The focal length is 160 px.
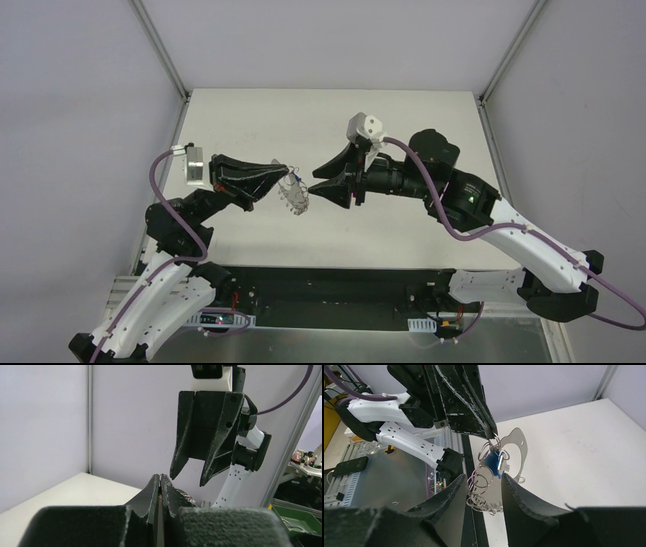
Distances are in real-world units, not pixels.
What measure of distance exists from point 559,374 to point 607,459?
1.330 ft

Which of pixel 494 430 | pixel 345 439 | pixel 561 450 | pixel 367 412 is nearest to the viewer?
pixel 494 430

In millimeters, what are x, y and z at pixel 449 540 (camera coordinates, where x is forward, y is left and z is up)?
(74, 17, -38)

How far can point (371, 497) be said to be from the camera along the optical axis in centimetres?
63.5

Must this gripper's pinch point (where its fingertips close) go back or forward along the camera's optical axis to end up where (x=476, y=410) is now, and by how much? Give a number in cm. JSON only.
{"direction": "forward", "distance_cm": 2.2}

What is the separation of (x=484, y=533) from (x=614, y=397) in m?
0.836

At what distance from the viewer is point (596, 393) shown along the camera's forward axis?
2.688ft

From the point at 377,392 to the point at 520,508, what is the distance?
29.80 inches

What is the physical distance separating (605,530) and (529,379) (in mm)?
768

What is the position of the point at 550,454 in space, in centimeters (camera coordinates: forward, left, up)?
(64.7, -25.7, 1.2)

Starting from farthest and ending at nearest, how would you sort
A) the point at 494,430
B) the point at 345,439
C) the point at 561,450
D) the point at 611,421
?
the point at 345,439 → the point at 611,421 → the point at 561,450 → the point at 494,430

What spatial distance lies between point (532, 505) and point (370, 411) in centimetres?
44.1

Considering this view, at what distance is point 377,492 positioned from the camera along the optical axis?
2.121ft

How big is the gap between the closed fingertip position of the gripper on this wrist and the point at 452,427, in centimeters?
10.0

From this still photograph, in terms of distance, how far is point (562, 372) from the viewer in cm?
69.9

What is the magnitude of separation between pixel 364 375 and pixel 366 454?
367 mm

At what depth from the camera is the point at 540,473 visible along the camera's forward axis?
1.980 feet

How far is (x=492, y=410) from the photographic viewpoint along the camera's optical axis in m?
0.790

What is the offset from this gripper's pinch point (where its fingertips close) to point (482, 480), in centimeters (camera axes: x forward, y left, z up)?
(2.0, 0.2, -0.6)

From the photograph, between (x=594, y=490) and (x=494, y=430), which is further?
(x=594, y=490)

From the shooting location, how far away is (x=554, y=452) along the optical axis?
651 millimetres

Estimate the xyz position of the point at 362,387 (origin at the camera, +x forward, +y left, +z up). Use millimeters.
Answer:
(567, 429, 245)

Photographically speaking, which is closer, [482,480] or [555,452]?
[482,480]

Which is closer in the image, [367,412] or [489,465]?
[489,465]

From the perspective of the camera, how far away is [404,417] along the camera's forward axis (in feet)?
1.131

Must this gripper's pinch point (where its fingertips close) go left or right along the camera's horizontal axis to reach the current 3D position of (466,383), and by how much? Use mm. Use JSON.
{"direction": "left", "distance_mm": 21}

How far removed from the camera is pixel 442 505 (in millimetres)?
78
